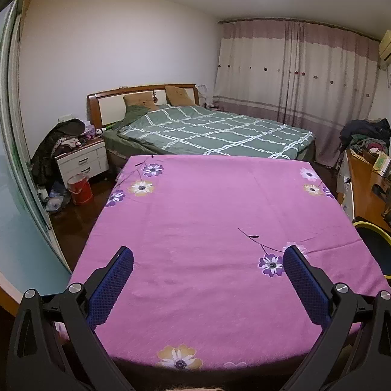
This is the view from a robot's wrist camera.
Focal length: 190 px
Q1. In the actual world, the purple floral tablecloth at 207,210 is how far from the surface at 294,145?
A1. 1.35 m

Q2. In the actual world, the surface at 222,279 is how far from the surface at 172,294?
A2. 0.08 m

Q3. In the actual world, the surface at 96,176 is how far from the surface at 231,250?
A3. 2.05 m

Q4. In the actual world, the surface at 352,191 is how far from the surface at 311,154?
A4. 1.11 m

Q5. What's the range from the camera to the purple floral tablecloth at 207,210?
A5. 0.40 m

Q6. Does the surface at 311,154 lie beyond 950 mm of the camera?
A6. yep

